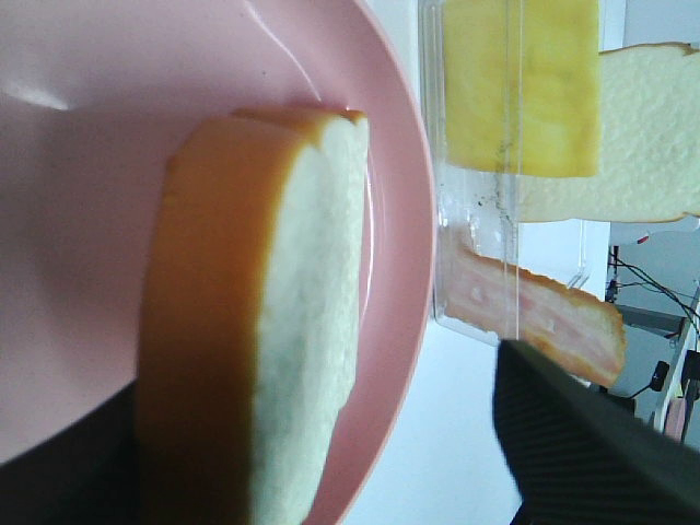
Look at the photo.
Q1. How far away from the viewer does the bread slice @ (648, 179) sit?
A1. about 31.8 centimetres

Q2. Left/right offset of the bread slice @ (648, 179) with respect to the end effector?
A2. right 17.8 centimetres

